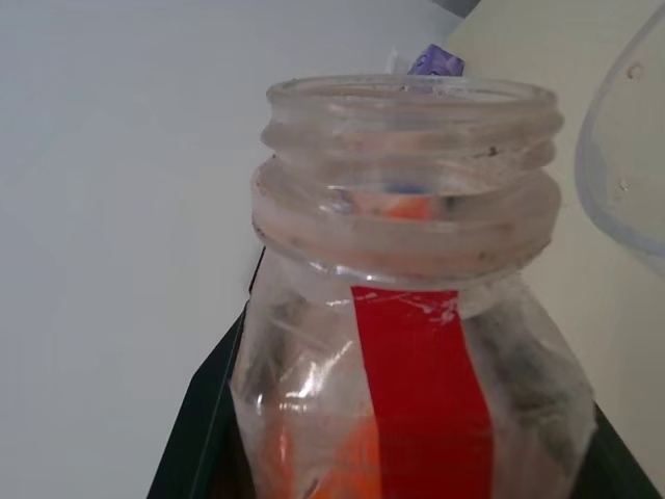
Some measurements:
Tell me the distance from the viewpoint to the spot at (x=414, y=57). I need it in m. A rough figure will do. 0.74
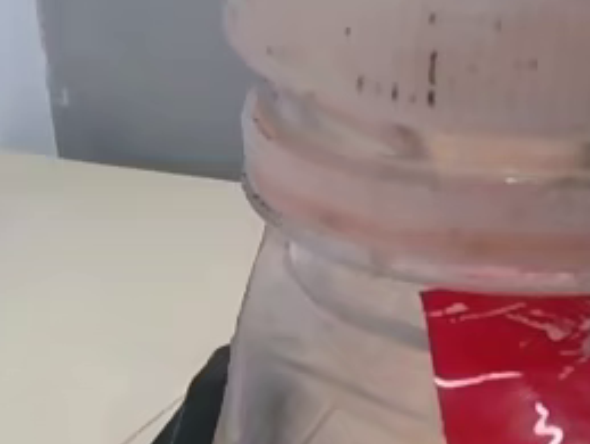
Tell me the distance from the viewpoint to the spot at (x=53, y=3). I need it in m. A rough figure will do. 0.83
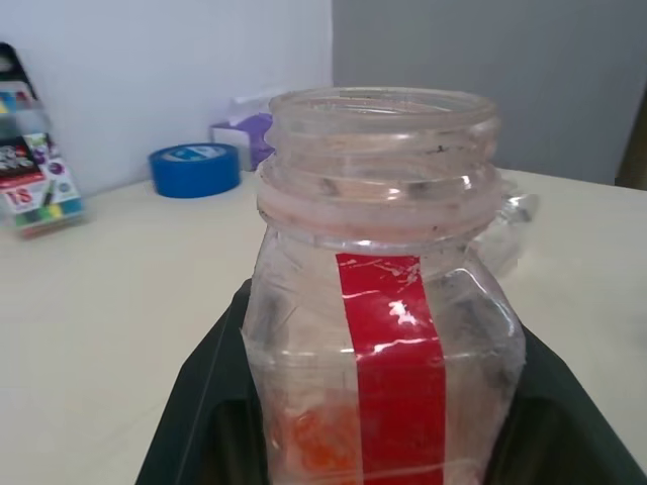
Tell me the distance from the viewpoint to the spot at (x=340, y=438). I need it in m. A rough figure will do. 0.06
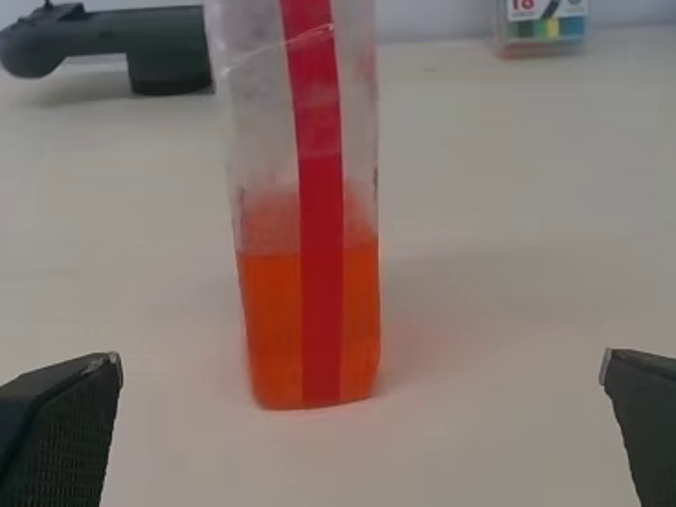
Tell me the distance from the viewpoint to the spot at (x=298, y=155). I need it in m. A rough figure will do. 0.20
